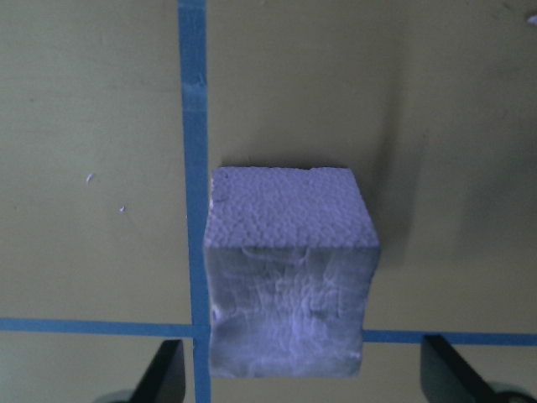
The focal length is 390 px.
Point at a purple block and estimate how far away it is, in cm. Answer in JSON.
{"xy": [289, 273], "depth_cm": 12.8}
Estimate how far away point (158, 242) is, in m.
0.19
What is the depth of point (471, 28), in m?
0.14
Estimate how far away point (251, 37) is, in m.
0.14
